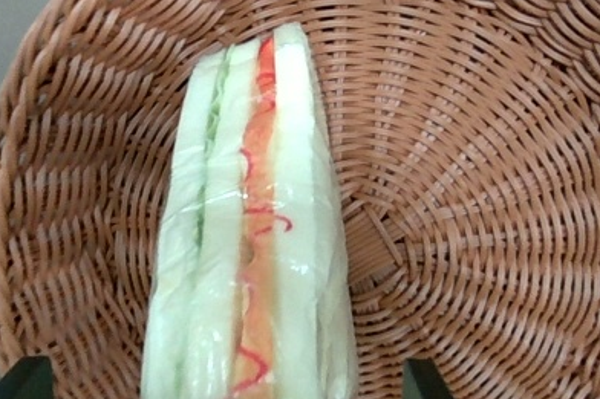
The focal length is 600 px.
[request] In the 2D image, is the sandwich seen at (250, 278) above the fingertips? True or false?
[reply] True.
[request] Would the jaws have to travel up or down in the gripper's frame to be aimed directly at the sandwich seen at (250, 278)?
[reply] Move up.
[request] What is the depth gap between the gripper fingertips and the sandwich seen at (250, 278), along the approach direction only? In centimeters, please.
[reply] 0.5 cm forward.
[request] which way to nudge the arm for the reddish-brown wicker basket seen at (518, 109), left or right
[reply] The answer is right.
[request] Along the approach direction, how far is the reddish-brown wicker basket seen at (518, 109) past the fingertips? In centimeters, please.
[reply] 8.4 cm along the approach axis.
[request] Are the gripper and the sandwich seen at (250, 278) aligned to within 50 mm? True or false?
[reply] True.
